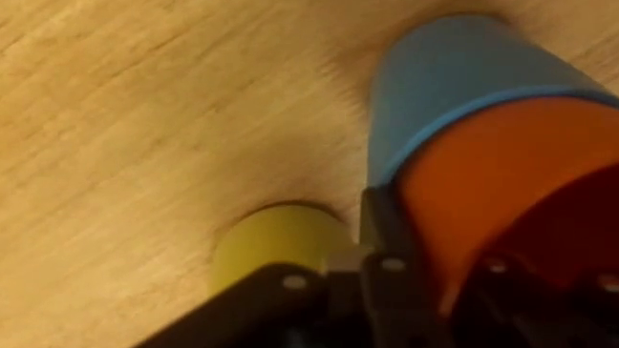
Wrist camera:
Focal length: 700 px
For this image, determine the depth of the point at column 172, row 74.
Roughly 233 millimetres

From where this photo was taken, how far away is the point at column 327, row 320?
Roughly 122 millimetres

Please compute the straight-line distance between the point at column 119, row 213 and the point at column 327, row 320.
Roughly 159 millimetres

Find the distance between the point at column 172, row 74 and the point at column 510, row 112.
Roughly 119 millimetres

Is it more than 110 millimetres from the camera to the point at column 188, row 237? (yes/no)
Yes

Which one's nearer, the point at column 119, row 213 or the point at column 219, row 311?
The point at column 219, row 311

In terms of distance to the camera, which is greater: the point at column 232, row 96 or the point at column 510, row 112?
The point at column 232, row 96

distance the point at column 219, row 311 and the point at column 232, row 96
Roughly 139 millimetres

